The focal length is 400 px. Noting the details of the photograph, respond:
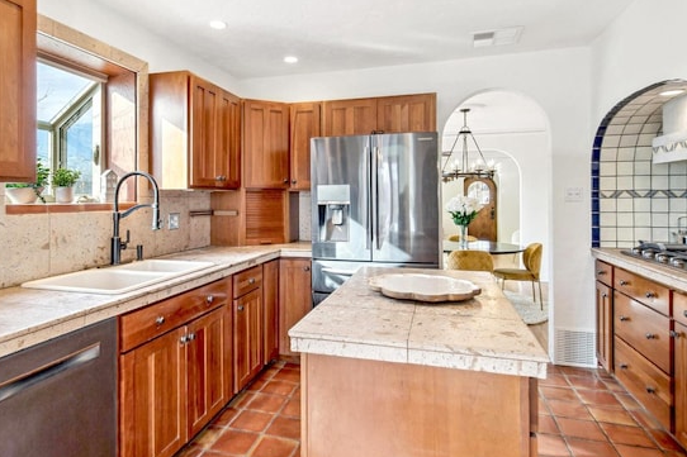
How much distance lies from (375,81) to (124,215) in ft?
7.83

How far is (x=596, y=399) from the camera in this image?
2721 millimetres

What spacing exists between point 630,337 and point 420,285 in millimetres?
1775

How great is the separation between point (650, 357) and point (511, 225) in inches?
257

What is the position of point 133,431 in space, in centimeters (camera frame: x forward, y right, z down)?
(169, -89, 85)

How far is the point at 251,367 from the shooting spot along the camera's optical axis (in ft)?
9.21

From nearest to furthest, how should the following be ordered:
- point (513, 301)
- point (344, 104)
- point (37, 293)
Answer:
point (37, 293) < point (344, 104) < point (513, 301)

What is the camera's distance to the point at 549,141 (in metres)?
3.27

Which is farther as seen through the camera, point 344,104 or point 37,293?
point 344,104

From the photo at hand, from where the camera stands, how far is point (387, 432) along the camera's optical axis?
124cm

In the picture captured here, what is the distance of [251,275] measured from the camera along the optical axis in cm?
278

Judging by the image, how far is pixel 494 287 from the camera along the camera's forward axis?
1.86 metres

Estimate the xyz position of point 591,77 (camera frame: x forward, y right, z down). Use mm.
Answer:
(3145, 1942, -1187)

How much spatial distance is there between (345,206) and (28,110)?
6.58ft

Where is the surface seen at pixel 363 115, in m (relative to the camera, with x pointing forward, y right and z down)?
(3.35, 0.16, -0.96)

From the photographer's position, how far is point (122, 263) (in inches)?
95.4

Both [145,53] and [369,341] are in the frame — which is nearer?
[369,341]

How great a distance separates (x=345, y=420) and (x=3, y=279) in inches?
66.5

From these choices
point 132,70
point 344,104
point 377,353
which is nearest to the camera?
point 377,353

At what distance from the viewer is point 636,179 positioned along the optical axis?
3.02 meters

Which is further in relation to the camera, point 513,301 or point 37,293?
point 513,301

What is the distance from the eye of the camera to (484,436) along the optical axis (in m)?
1.18

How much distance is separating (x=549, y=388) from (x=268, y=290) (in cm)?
212
